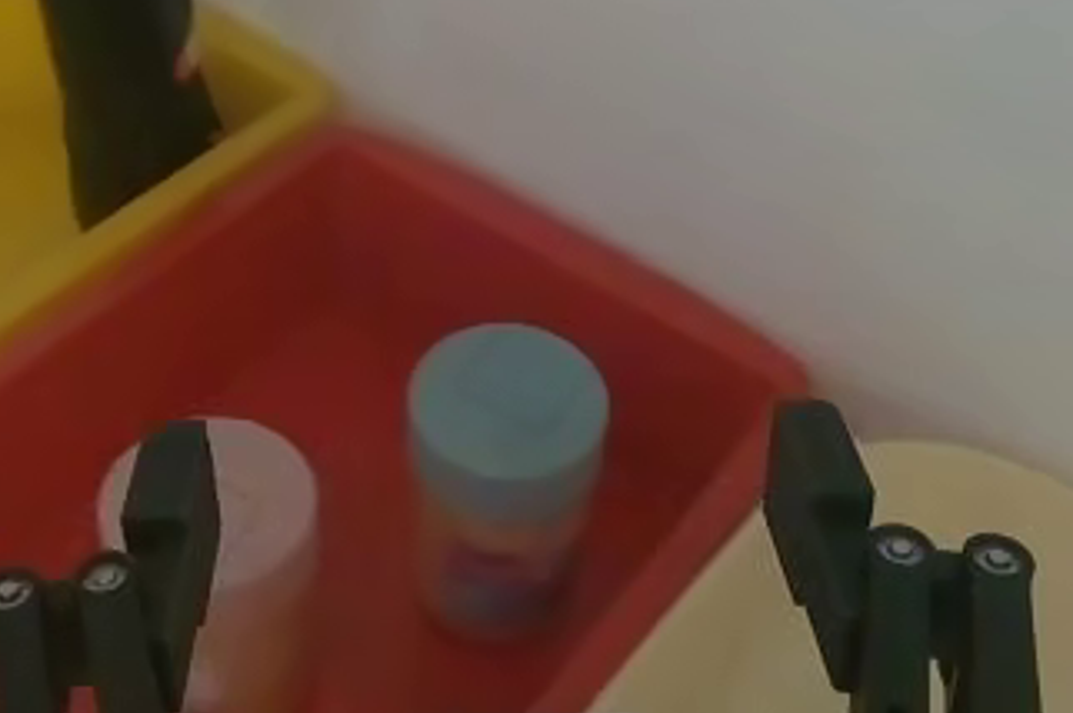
the blue-lidded jar at pixel x=511, y=408 span across = 4.3 centimetres
dist the blue-lidded jar at pixel x=511, y=408 to the pink-lidded jar at pixel x=251, y=671 = 8.6 centimetres
the blue-lidded jar at pixel x=511, y=408 z distance from camera = 31.9 centimetres
the pink-lidded jar at pixel x=251, y=671 camera distance = 30.4 centimetres
